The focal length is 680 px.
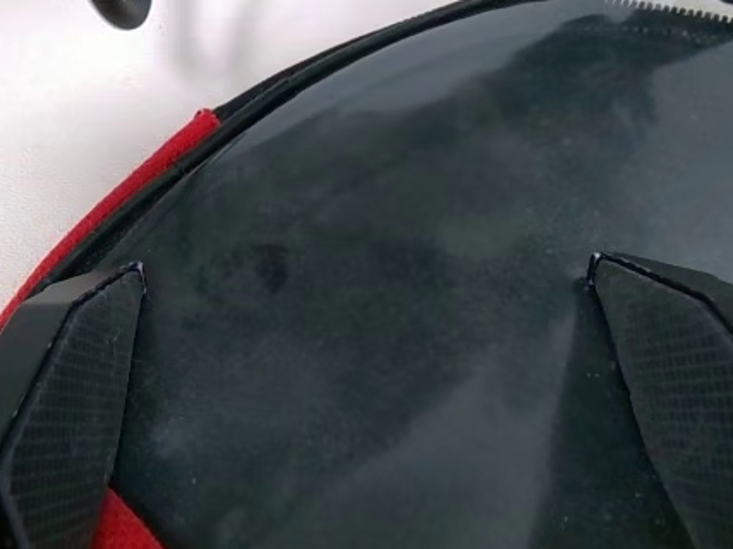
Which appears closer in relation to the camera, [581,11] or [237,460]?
[237,460]

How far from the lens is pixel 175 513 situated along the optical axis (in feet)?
0.280

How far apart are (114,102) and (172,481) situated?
0.078 metres

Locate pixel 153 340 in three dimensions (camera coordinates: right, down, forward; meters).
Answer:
(-0.031, 0.010, 0.096)

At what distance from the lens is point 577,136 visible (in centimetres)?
11.9

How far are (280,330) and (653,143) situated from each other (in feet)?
0.237

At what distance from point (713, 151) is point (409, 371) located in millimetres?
67

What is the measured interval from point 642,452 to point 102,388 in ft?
0.231

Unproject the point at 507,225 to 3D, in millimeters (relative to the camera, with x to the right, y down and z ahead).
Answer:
(22, -8, 111)

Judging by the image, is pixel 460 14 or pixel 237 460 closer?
pixel 237 460

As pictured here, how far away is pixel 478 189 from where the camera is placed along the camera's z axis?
0.372 ft

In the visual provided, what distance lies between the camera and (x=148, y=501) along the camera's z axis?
86mm

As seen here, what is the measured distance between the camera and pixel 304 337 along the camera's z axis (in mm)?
99

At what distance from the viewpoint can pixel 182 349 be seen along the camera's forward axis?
96mm

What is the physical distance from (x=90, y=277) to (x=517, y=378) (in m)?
0.061

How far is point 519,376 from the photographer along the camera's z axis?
100mm

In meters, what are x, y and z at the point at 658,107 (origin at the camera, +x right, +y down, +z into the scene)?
(0.052, -0.030, 0.123)

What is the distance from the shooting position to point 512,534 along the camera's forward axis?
90mm

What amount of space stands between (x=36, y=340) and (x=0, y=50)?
0.093 meters

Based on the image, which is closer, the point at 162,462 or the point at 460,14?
the point at 162,462

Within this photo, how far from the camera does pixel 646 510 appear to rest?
9.2 centimetres
